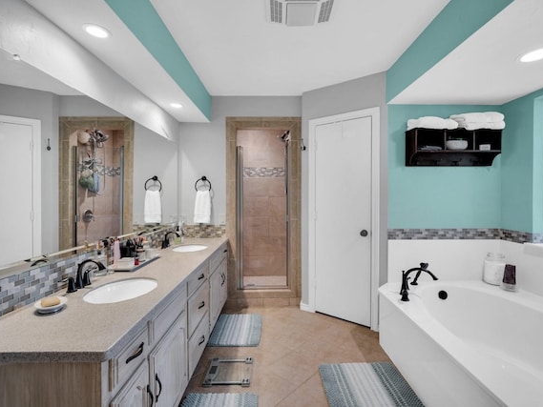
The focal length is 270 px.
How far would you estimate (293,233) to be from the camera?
3.13m

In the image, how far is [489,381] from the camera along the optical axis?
1102 millimetres

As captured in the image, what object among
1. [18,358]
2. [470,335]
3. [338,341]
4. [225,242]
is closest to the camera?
[18,358]

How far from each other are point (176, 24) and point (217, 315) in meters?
2.42

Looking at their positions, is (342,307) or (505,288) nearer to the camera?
(505,288)

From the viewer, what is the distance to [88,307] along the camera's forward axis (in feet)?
4.06

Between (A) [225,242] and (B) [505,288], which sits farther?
(A) [225,242]

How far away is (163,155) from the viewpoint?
2815 mm

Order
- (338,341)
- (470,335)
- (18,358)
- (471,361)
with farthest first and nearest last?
1. (338,341)
2. (470,335)
3. (471,361)
4. (18,358)

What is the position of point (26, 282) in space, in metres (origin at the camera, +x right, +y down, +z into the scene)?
(-1.13, 0.37, 1.27)

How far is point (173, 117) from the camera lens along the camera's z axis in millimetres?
3025

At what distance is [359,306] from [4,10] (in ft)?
10.3

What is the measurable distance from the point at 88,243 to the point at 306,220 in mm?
2029

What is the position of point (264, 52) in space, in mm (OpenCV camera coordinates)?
(-52, -1252, 2216)

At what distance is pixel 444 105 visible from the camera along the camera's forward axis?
2422mm

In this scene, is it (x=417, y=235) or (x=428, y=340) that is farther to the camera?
(x=417, y=235)

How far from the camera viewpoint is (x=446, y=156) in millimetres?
2355

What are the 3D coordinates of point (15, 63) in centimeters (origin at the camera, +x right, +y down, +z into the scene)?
(-110, -61, 119)

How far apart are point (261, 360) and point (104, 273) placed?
138cm

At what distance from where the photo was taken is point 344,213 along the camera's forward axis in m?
2.73

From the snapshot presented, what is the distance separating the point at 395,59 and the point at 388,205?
4.15 ft

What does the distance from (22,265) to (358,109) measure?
2721 mm

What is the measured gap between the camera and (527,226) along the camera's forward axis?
7.03ft
